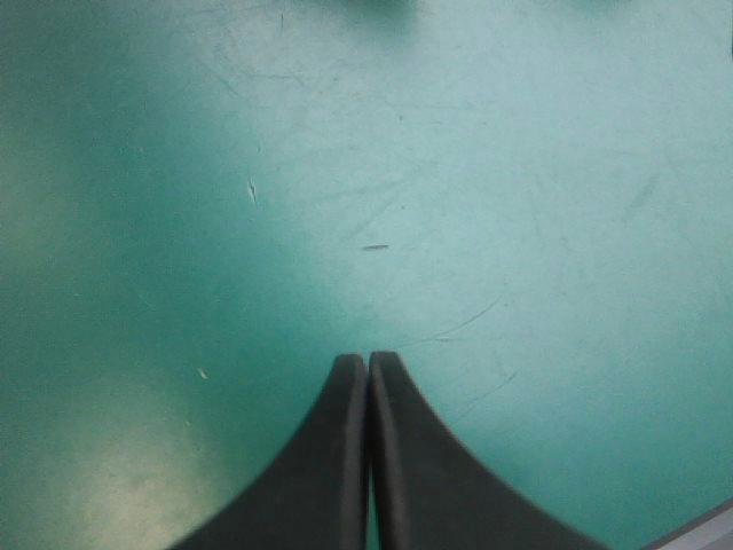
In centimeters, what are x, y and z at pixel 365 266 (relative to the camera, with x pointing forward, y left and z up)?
(20.7, -0.2, -0.7)

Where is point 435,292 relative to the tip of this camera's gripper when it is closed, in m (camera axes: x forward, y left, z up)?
(0.084, -0.025, 0.015)

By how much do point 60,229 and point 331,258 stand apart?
0.101m

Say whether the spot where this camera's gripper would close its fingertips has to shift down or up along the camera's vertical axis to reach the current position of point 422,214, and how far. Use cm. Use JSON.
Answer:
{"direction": "up", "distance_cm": 4.3}

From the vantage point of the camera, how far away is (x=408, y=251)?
0.208 m

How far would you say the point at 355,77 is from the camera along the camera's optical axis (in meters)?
0.223

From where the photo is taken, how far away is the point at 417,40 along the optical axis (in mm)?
226

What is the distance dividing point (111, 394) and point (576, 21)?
22.4 cm

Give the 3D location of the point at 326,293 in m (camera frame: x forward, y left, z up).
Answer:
(0.205, 0.013, -0.017)

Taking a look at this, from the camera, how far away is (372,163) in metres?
0.215

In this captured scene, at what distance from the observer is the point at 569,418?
19.5cm

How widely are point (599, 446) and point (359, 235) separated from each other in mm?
109

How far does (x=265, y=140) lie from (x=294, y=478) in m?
0.163

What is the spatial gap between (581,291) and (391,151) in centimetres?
8.6

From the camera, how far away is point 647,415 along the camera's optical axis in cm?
19.5

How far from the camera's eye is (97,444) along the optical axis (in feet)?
0.640

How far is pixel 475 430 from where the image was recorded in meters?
0.194

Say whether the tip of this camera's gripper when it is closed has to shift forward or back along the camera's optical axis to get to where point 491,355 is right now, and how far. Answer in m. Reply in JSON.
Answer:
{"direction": "forward", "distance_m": 0.079}

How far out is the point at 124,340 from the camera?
20.2cm

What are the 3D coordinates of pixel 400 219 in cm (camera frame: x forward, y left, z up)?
(21.1, -1.4, 1.0)

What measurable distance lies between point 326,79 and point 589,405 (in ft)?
0.504

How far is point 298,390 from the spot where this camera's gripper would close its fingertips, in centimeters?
8.3
